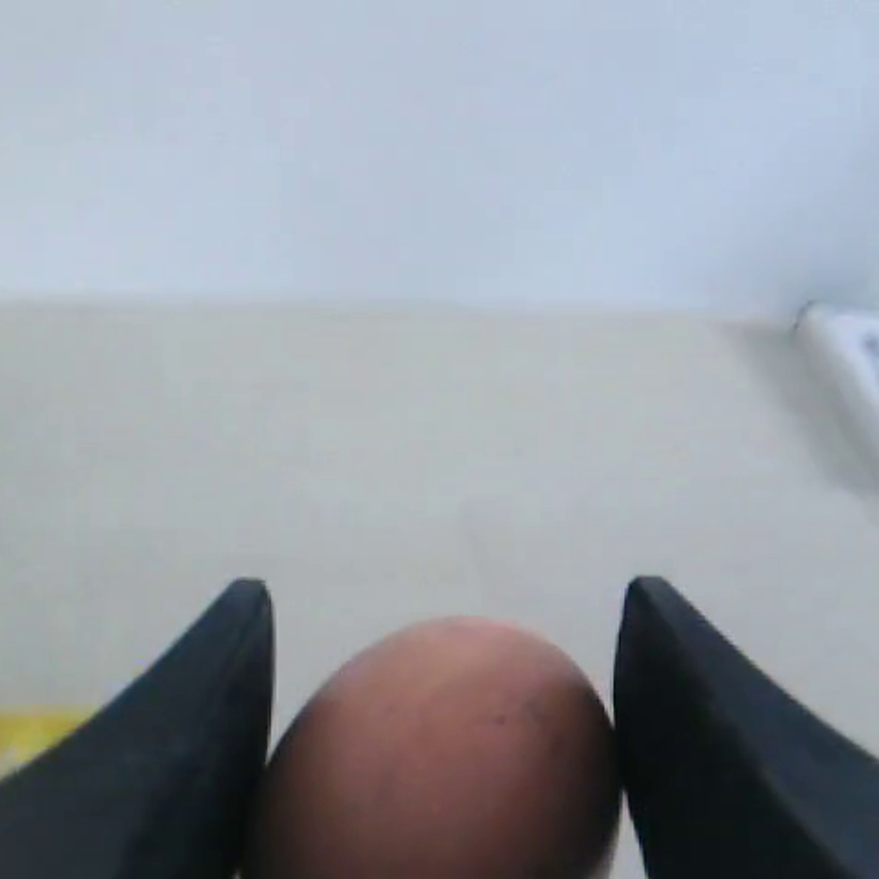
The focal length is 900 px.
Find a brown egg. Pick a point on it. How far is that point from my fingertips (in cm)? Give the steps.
Where the fingertips would meet: at (450, 667), depth ~ 12.0 cm
Brown egg: at (449, 755), depth ~ 9.4 cm
Forward = object depth - fingertip depth = 9.4 - 12.0 = -2.6 cm
Right of the fingertips ~ 0.0 cm
Down from the fingertips ~ 0.2 cm
Total distance = sqrt(forward**2 + right**2 + down**2) = sqrt((-2.6)**2 + 0.0**2 + 0.2**2) = 2.6 cm
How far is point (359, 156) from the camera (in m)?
0.562
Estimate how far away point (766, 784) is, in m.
0.075
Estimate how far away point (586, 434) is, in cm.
56.3
